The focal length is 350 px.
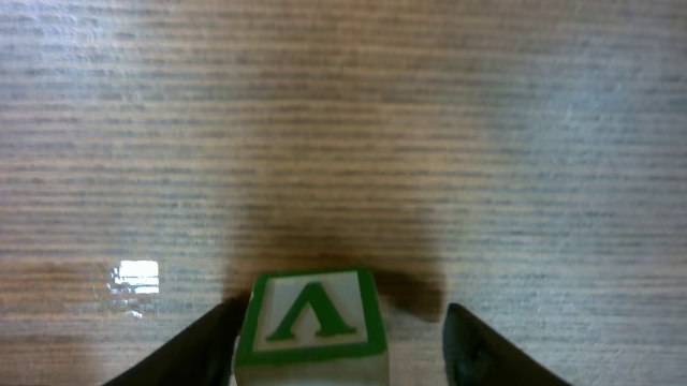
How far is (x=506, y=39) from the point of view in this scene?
7.2cm

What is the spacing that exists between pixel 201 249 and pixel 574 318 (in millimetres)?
108

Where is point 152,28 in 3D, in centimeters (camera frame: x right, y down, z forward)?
(-3.7, -3.2, 6.8)

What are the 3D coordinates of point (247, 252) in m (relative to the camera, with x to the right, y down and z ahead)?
(-0.024, 0.015, 0.089)

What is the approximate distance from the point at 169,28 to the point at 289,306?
0.064 metres

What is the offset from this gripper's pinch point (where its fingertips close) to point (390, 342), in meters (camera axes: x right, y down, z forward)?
(0.015, 0.010, 0.008)

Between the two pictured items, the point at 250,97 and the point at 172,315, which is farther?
the point at 172,315

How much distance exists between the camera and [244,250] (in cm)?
8.8

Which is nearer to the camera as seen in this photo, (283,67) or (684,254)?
(283,67)

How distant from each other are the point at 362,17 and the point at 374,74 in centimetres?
1.1

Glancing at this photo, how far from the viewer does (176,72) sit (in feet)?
0.235

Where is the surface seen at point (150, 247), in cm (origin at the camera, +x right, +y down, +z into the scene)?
(-4.8, 1.4, 8.7)

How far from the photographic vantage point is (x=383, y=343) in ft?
0.231

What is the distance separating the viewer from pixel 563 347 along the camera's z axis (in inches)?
4.20

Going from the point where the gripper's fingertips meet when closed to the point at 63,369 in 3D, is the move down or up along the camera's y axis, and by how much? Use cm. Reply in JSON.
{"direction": "down", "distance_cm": 1.7}

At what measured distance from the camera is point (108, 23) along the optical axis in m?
0.068

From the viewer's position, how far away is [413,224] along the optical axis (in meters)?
0.088

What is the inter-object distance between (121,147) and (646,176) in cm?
12.5

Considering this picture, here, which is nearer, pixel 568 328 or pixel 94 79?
pixel 94 79

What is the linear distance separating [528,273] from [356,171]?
0.187ft

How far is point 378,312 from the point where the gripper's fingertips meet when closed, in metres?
0.022

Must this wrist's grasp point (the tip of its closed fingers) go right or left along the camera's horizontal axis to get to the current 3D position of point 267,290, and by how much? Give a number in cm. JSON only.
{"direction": "left", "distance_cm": 1.7}

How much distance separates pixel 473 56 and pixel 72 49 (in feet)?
0.269

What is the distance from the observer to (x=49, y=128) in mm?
75

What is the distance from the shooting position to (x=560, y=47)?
0.239ft
